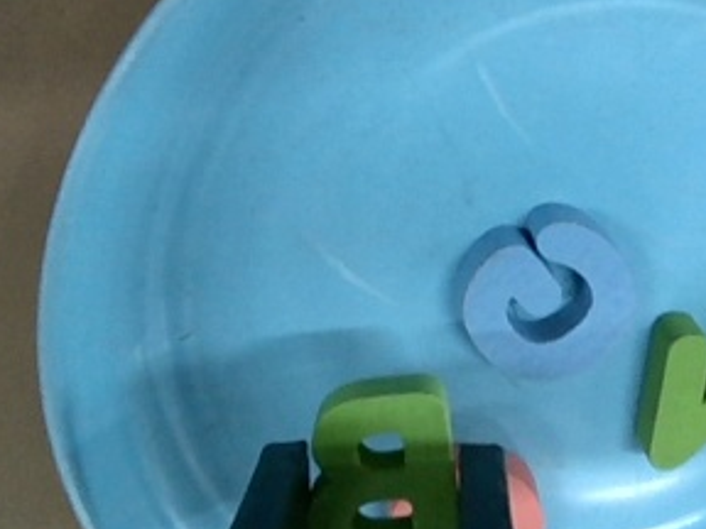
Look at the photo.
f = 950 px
the surface at 474,346 vs the surface at 371,493 closest: The surface at 371,493.
range to the surface at 464,1: 15.3 cm.
the surface at 251,238 depth (from camera): 16.9 cm.
distance the surface at 251,238 to the surface at 442,116: 4.0 cm.
the surface at 645,101 distance from viewpoint: 16.2 cm.
sensor-to-surface at 128,62 distance: 13.3 cm.
the surface at 128,62 / the surface at 645,101 distance: 8.8 cm.
range to the surface at 442,116: 16.2 cm.
